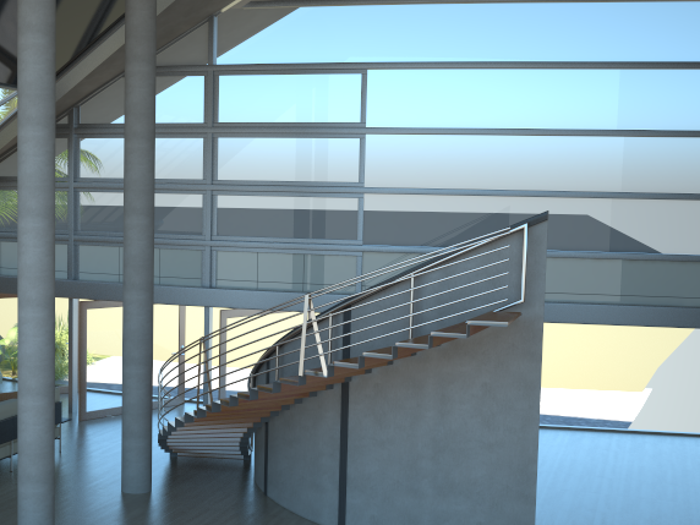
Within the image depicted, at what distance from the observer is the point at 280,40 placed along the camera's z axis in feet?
54.9

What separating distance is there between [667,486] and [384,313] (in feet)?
18.0

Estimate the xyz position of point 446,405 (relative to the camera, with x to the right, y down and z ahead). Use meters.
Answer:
(0.99, 1.48, 11.24)

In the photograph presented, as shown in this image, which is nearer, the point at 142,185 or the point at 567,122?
the point at 142,185

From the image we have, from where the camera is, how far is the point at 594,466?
51.2 feet

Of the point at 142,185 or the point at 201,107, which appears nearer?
the point at 142,185

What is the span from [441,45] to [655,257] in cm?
440

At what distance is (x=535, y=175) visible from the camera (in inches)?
638

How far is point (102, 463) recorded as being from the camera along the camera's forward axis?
1478 cm

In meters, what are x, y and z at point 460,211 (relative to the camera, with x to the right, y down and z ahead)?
(1.65, -0.76, 16.37)

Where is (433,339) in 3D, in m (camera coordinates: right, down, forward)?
(0.77, 0.71, 10.04)

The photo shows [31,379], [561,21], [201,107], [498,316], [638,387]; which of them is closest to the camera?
[498,316]

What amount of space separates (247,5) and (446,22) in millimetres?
3058

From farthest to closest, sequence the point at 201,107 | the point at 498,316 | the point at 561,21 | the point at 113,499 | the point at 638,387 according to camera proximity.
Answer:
the point at 638,387
the point at 201,107
the point at 561,21
the point at 113,499
the point at 498,316

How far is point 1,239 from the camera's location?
1860 centimetres

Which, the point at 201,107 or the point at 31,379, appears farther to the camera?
the point at 201,107

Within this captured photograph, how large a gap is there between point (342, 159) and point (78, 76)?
4194 mm

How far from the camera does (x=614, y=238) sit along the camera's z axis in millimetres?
16150

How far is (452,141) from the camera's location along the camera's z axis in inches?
642

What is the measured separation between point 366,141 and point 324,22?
1910 millimetres

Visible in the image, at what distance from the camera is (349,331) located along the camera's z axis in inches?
468

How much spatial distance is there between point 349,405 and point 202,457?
417cm

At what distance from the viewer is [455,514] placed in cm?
1124
